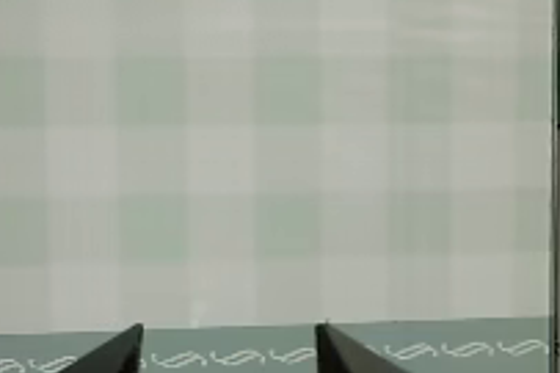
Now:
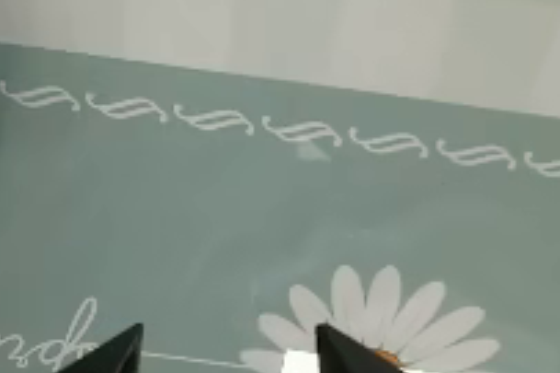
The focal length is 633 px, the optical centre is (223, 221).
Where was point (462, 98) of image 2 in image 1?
[278, 319]
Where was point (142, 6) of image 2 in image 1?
[60, 295]
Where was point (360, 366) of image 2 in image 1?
on the gripper
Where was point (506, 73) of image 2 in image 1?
[301, 299]
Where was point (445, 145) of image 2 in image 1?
[276, 351]
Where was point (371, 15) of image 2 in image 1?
[208, 277]
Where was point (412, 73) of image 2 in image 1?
[243, 308]
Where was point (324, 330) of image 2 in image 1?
on the gripper
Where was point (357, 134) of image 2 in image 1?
[217, 354]
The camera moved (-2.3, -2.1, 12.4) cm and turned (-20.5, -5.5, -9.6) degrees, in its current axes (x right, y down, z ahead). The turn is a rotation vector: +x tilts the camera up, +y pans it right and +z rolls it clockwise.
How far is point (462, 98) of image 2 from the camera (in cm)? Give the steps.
Match in image 1: (278, 319)
Lens distortion: small
With the camera's turn undone = (278, 319) rotated by (20.5, 5.5, 9.6) degrees = (343, 104)
Parallax in x = 343 - 462 = -119 px
Pixels from centre = 343 - 223 = 120 px
Depth = (focal length * move right - pixels from centre * move ahead) / parallax = (633 * (-2.3) - 120 * 12.4) / (-119) = (-1455.9 - 1488) / (-119) = -2943.9 / (-119) = 24.7 cm
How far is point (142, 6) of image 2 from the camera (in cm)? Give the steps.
Match in image 1: (60, 295)
Lens distortion: small
With the camera's turn undone = (60, 295) rotated by (20.5, 5.5, 9.6) degrees = (129, 43)
Parallax in y = 43 - 6 = 37 px
Pixels from centre = 43 - 221 = -178 px
Depth = (focal length * move down - pixels from centre * move ahead) / parallax = (633 * (-2.1) - (-178) * 12.4) / 37 = (-1329.3 - (-2207.2)) / 37 = 877.9 / 37 = 23.7 cm
